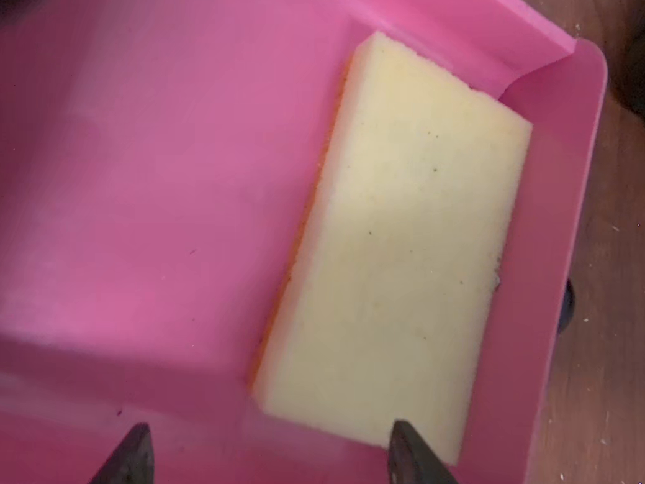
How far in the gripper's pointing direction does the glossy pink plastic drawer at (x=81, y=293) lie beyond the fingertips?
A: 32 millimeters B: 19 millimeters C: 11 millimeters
A
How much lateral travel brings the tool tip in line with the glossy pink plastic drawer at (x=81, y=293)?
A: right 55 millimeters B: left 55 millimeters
B
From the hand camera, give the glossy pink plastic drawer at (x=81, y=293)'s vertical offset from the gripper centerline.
Up 16 millimeters
